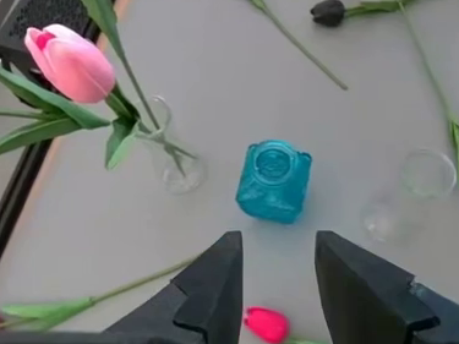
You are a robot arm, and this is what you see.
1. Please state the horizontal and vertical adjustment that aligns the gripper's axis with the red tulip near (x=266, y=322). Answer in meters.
The sideways and vertical offset from the gripper's axis to the red tulip near (x=266, y=322) is 0.013 m right and 0.212 m down.
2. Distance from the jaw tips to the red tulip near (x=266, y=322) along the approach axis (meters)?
0.237 m forward.
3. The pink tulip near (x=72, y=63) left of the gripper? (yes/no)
Yes.
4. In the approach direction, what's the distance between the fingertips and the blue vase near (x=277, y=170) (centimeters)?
Around 25.2 cm forward.
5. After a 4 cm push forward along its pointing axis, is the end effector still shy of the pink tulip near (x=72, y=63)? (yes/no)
Yes.
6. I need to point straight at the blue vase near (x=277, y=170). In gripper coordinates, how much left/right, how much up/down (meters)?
Move the gripper 0.020 m right and 0.054 m down.
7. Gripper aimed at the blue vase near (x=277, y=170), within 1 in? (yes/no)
No.
